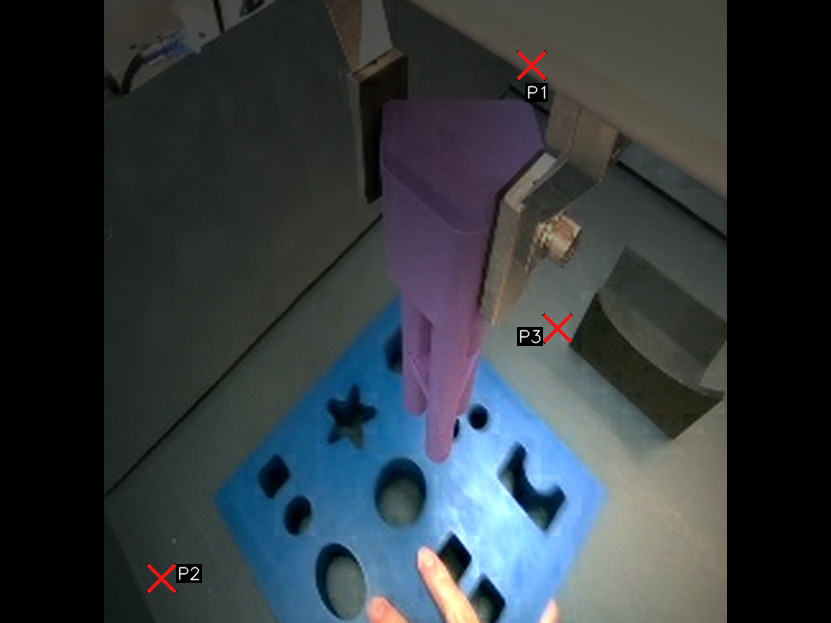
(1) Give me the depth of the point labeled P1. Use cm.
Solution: 8.1 cm
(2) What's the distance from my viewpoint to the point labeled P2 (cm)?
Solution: 33.8 cm
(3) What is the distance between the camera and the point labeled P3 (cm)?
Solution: 44.5 cm
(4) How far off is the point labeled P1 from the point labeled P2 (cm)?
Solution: 41.1 cm
